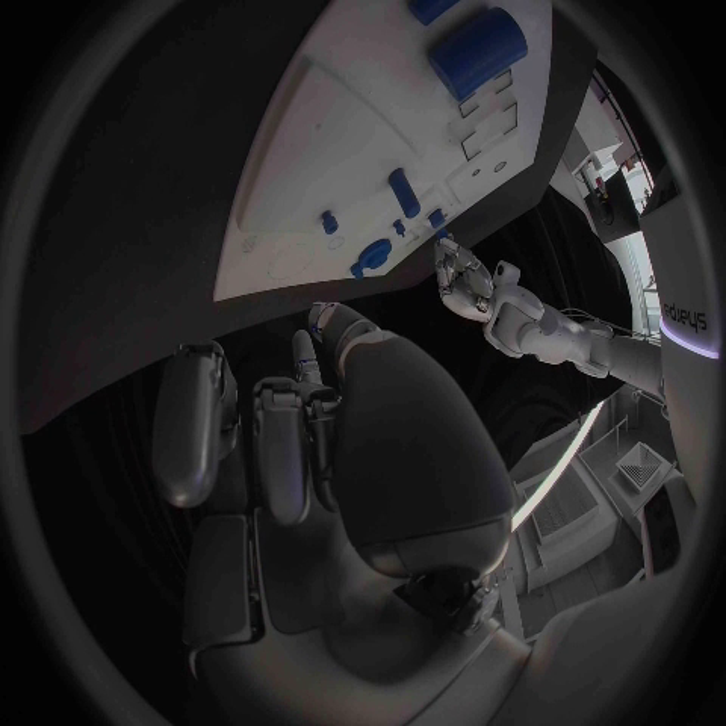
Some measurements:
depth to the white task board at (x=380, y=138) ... 11 centimeters
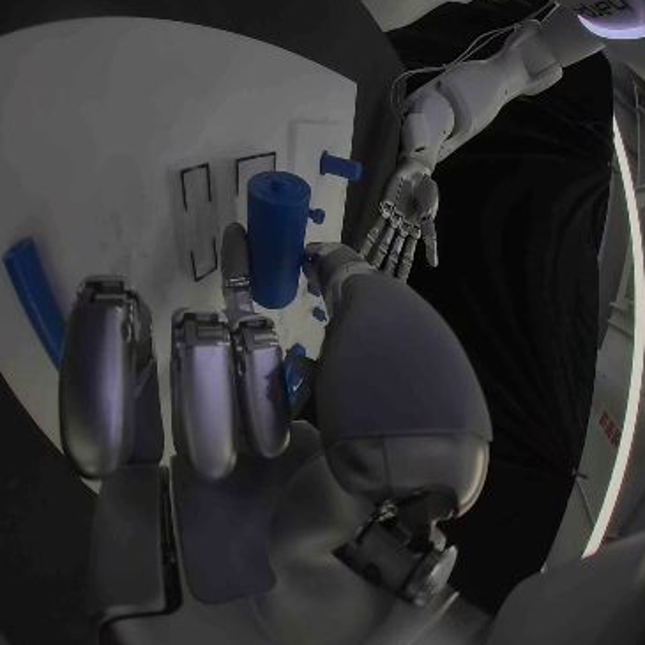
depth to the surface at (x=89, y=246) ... 7 centimeters
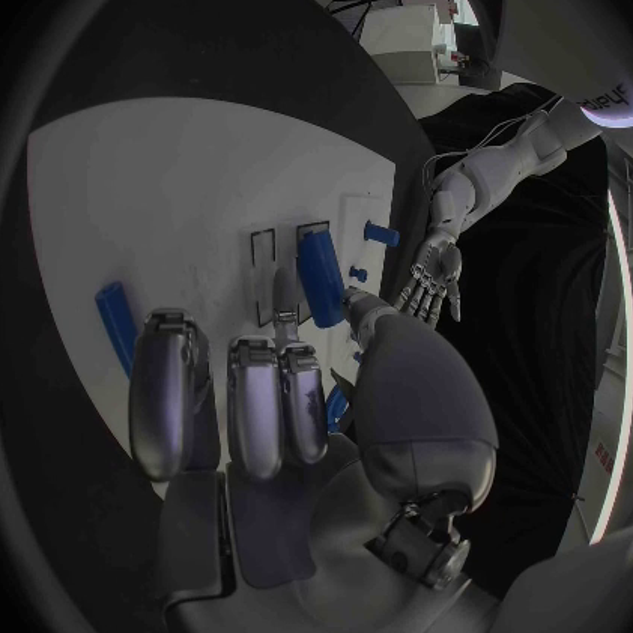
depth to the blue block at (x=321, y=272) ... 15 centimeters
